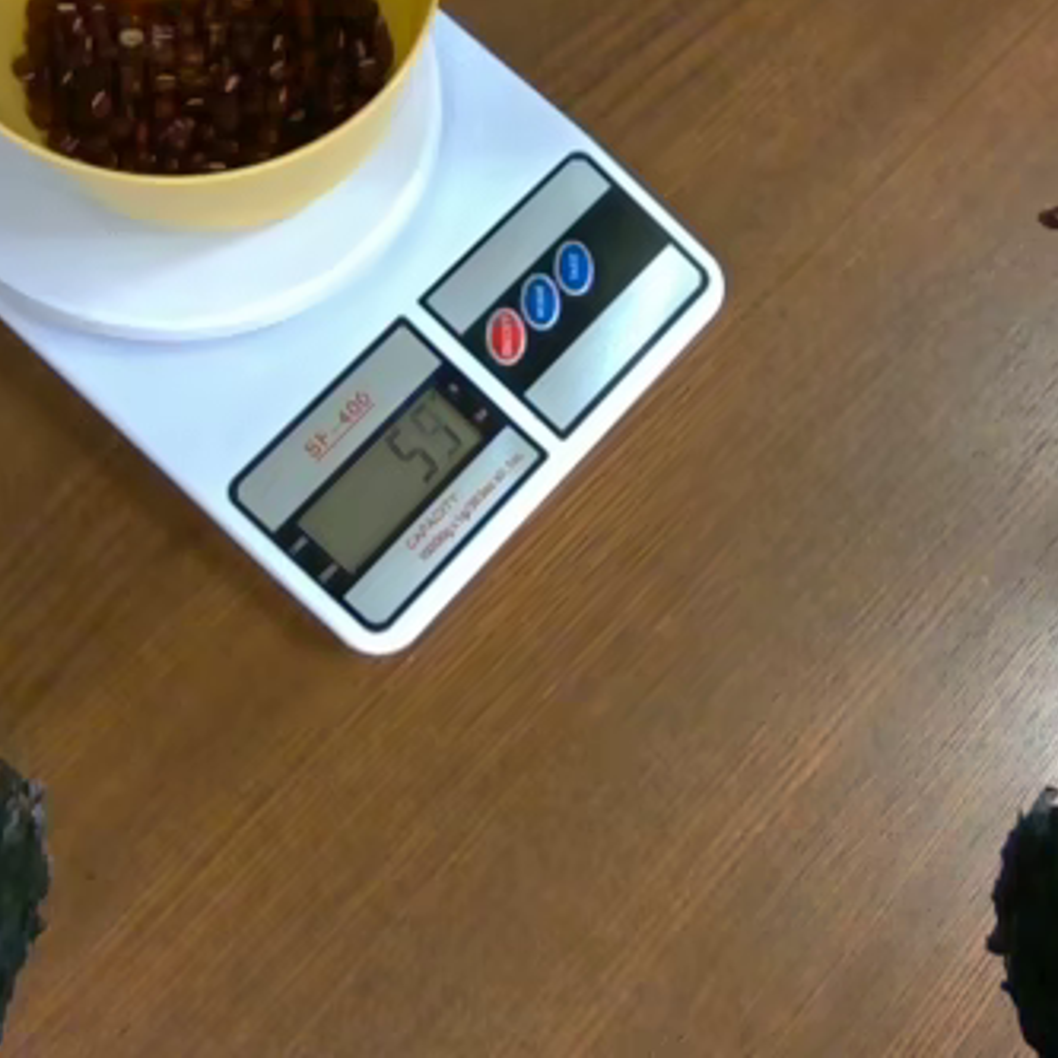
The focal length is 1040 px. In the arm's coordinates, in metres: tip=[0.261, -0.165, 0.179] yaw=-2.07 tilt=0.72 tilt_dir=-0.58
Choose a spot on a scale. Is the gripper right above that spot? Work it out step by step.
Scale: at (370, 360)
Spot straight below the gripper: (483, 793)
Gap right in the picture ~ -0.033 m
Gap up in the picture ~ 0.113 m
Picture right, in the arm's axes = (cos(yaw), sin(yaw)) = (cos(-2.07), sin(-2.07)) = (-0.479, -0.878)
Picture up, in the arm's axes = (-sin(yaw), cos(yaw)) = (0.878, -0.479)
Move = gap right * picture right + gap up * picture up = -0.033 * (-0.479, -0.878) + 0.113 * (0.878, -0.479) = (0.115, -0.025) m
New position = tip + move = (0.261, -0.165) + (0.115, -0.025) = (0.376, -0.190) m
Distance to move = sqrt(0.115**2 + (-0.025)**2) = 0.118 m
Lined up (within 0.02 m)? 0.118 >= 0.02, so no
